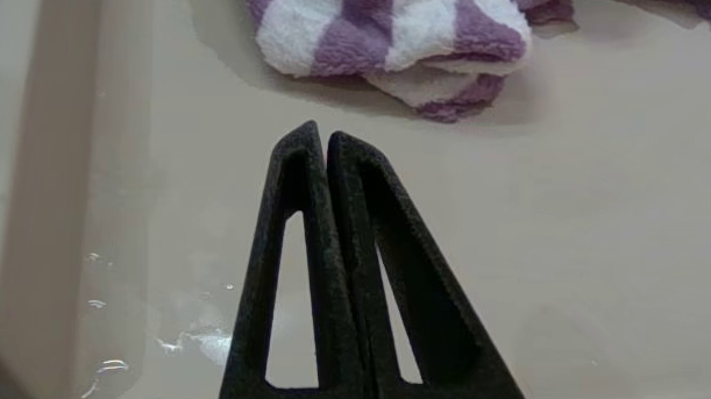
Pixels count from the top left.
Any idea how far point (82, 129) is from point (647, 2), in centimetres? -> 23 centimetres
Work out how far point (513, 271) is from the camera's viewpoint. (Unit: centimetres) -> 25 centimetres
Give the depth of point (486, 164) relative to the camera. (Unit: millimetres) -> 271 millimetres
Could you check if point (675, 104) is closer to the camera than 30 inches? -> yes
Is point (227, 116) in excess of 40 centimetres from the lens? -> no
